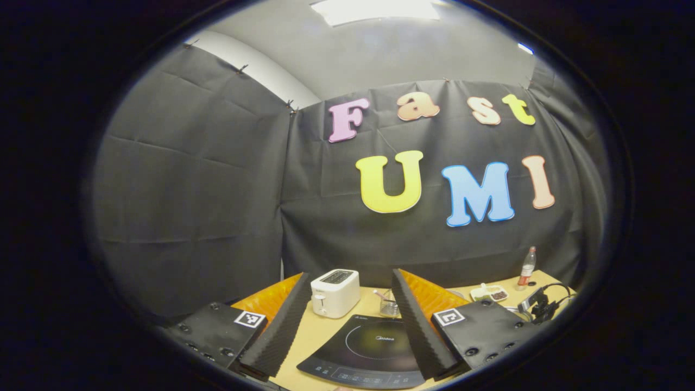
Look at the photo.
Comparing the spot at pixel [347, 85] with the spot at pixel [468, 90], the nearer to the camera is the spot at pixel [468, 90].
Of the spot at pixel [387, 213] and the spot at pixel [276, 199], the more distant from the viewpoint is the spot at pixel [276, 199].
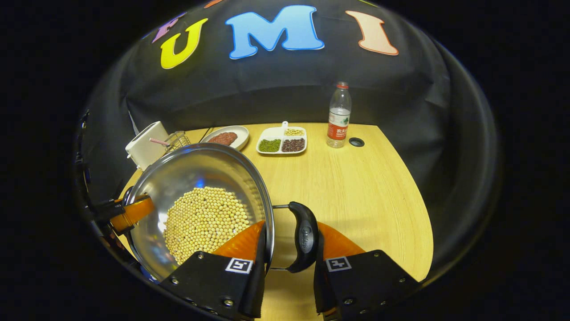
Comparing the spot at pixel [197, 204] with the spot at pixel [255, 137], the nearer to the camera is the spot at pixel [197, 204].
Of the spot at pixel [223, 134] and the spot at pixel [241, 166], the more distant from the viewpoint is the spot at pixel [223, 134].
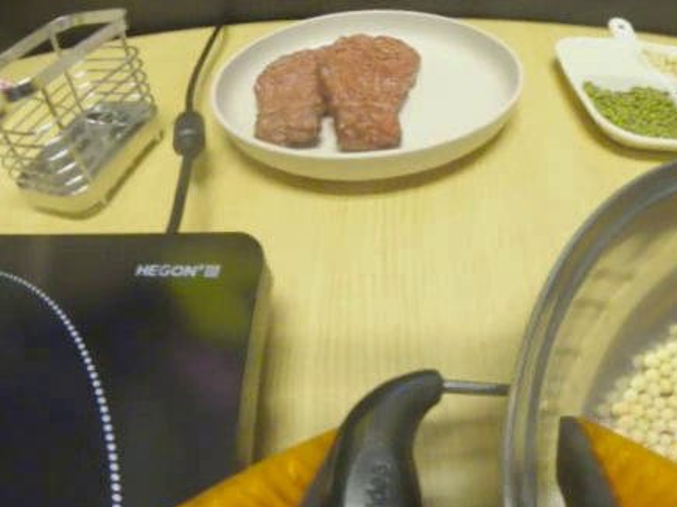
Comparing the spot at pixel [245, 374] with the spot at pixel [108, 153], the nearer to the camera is the spot at pixel [245, 374].
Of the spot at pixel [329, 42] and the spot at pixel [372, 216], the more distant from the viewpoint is the spot at pixel [329, 42].
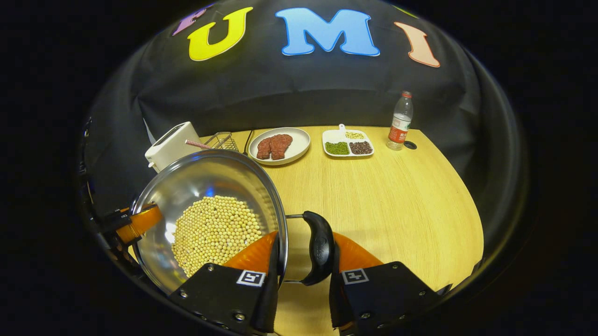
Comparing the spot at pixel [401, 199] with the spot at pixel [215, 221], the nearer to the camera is the spot at pixel [215, 221].
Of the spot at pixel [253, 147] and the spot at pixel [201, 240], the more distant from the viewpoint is the spot at pixel [253, 147].
